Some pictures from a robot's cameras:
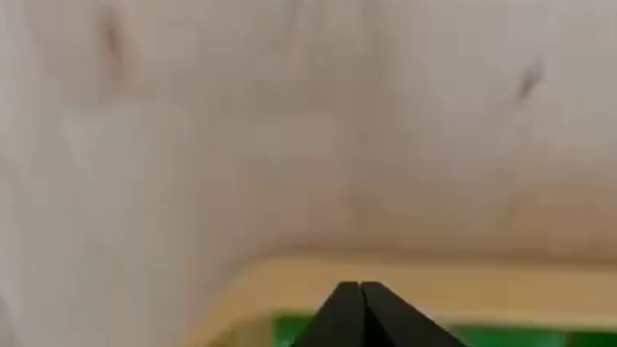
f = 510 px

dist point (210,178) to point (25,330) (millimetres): 97
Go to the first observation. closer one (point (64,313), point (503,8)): point (503,8)
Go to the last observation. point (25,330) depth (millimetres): 185
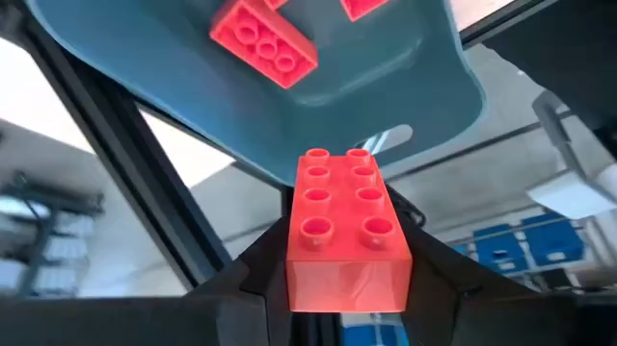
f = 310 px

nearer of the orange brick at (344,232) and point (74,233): orange brick at (344,232)
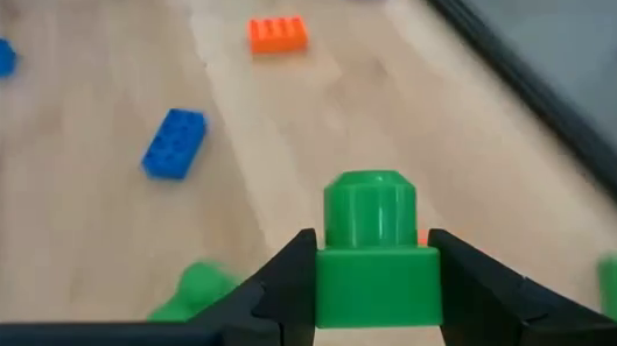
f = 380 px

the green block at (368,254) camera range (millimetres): 90
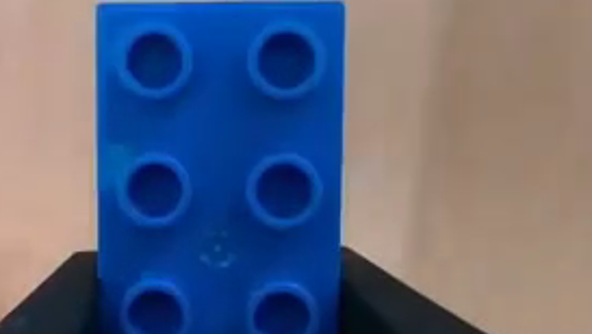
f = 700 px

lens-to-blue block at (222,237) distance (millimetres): 91
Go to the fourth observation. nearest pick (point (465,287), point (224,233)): point (224,233)
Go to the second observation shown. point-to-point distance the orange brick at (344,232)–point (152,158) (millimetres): 135
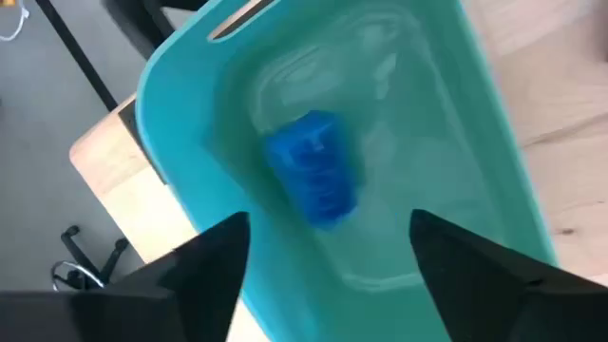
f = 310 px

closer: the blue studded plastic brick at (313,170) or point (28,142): blue studded plastic brick at (313,170)
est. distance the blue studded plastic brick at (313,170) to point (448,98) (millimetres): 87
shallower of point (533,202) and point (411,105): point (533,202)
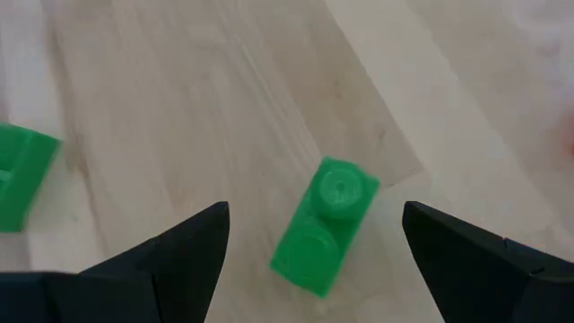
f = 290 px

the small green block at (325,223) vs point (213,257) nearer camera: point (213,257)
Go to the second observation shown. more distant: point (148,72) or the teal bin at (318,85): teal bin at (318,85)
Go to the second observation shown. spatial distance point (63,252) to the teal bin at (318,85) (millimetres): 1684
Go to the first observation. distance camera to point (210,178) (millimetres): 162
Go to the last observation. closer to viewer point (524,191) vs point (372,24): point (524,191)
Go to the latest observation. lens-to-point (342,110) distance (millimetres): 168
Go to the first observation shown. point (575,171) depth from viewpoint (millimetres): 152
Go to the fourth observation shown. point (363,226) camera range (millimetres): 178
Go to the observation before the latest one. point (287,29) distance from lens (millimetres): 172
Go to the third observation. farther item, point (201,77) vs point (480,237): point (201,77)
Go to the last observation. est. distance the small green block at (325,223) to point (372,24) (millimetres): 131
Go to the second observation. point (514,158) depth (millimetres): 1721
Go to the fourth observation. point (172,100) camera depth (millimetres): 89
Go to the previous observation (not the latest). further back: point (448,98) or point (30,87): point (30,87)
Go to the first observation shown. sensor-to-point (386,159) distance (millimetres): 156
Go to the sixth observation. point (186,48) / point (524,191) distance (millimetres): 214
